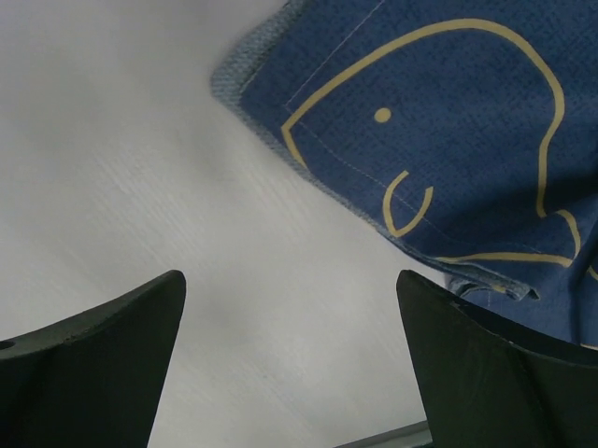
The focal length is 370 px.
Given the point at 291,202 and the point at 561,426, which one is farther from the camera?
the point at 291,202

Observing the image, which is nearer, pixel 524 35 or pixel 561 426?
pixel 561 426

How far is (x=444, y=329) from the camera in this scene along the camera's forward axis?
10.4 cm

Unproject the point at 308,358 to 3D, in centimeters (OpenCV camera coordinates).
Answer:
(0.7, 9.3, 25.8)

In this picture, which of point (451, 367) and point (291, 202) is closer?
point (451, 367)

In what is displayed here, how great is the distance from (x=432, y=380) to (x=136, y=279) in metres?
0.173

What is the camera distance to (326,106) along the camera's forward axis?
0.170 meters

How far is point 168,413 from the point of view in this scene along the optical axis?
290 millimetres

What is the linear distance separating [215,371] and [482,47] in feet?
0.825

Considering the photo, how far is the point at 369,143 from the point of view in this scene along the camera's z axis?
0.179 metres

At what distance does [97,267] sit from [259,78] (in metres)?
0.143

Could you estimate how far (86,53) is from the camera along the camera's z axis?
0.515 ft

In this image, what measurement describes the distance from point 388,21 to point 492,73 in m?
0.054

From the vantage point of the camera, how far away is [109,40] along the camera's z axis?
0.156m

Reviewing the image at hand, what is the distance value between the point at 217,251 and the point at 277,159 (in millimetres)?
65

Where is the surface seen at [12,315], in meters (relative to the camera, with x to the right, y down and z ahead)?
(-0.186, 0.058, 0.235)

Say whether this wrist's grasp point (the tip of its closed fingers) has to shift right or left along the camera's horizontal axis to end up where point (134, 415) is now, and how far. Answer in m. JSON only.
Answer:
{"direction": "left", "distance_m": 0.043}

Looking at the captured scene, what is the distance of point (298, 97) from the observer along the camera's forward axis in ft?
0.552

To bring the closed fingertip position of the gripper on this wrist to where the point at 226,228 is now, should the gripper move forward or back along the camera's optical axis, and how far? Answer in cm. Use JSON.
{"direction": "forward", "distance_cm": 5.5}

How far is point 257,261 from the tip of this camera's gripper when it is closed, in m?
0.070

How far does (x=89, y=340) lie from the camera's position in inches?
3.16

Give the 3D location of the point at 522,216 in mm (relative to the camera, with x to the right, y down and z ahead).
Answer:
(116, -6, 188)

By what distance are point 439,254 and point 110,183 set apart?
0.569ft

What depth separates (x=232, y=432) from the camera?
11.89 inches

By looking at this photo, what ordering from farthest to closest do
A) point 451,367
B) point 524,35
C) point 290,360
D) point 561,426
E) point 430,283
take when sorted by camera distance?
point 290,360 → point 524,35 → point 430,283 → point 451,367 → point 561,426

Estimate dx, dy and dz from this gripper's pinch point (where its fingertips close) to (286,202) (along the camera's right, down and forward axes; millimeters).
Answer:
(-3, -34, 48)

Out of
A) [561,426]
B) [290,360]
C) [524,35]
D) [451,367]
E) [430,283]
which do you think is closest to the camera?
[561,426]
